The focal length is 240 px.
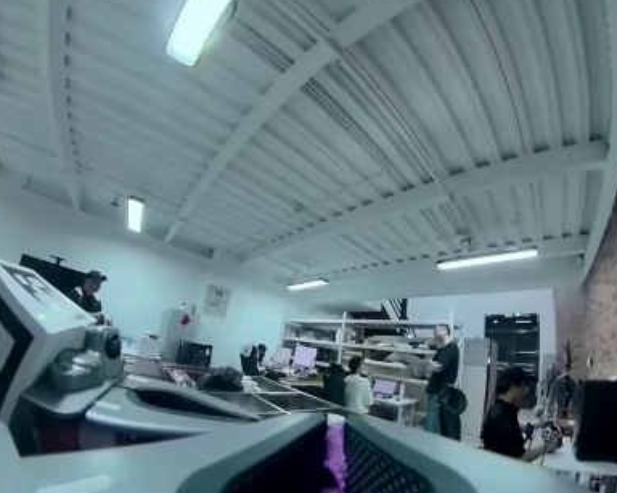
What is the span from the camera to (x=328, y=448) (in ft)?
0.297

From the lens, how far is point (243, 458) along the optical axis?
56 mm

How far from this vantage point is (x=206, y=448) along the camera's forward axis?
6.0 centimetres

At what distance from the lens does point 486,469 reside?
1.59 inches

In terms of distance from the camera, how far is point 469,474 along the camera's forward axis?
0.040m

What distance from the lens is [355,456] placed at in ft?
0.267

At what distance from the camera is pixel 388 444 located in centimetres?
6.6
